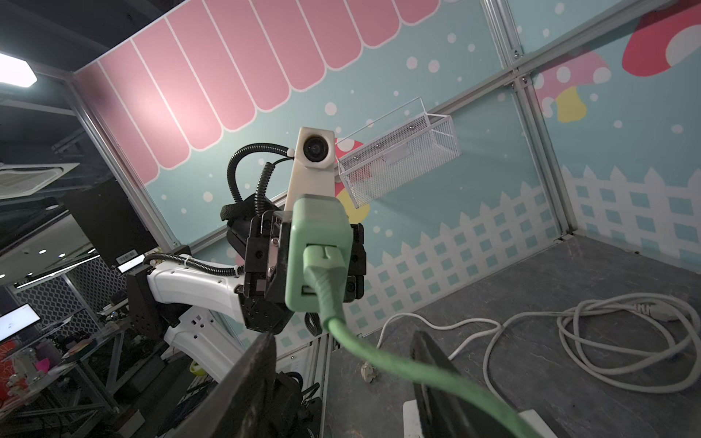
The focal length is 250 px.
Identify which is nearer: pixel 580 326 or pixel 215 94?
pixel 580 326

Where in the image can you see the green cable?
[379,360]

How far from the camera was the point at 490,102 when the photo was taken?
0.64m

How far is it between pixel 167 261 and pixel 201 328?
0.12 meters

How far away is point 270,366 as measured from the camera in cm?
8.4

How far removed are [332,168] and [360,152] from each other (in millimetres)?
436

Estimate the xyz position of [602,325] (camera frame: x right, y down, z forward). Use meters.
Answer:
(0.428, 0.181, 0.406)

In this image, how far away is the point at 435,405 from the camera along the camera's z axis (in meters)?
0.07

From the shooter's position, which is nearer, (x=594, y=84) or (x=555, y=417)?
(x=555, y=417)

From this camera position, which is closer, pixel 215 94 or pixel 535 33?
pixel 535 33

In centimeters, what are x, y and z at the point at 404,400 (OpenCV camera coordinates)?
(11.3, 33.5, 45.8)

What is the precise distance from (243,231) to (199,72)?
0.57 metres

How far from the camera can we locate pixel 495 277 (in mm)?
621

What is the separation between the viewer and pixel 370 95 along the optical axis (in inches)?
25.22

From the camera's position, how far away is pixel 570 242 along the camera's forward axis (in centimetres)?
60.2

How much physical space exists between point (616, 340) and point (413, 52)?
659 millimetres

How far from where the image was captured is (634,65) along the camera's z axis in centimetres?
40.3

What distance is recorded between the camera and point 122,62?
25.02 inches
